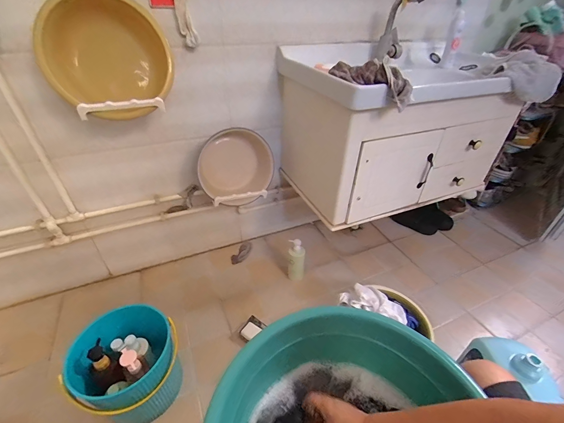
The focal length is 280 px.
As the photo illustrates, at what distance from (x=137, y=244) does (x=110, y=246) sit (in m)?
0.101

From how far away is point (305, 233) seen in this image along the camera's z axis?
4.874 ft

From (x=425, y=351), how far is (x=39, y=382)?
1.226 meters

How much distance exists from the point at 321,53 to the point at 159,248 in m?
1.074

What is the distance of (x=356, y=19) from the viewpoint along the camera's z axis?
1.042m

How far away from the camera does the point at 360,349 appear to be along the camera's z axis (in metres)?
0.570

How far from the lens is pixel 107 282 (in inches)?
48.87

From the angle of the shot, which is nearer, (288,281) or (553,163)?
(288,281)

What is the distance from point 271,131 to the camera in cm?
116.1

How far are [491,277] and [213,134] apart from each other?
136.3cm

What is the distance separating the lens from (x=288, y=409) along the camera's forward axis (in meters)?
0.532

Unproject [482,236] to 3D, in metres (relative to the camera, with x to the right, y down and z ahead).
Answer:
(1.101, 0.138, 1.533)

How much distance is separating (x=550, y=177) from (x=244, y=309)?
203.3cm

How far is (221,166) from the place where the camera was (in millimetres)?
1100

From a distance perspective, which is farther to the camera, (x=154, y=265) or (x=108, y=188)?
(x=154, y=265)

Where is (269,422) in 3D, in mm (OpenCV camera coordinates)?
(-23, 383, 508)

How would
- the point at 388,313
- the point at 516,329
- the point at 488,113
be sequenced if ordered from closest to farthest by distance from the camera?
the point at 388,313, the point at 488,113, the point at 516,329

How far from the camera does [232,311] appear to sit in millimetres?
1125

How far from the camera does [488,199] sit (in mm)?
1748

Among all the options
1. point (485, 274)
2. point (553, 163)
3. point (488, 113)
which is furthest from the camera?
point (553, 163)

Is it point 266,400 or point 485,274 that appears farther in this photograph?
point 485,274

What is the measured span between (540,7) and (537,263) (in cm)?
119.2

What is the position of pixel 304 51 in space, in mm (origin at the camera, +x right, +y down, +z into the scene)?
(83, -584, 1019)
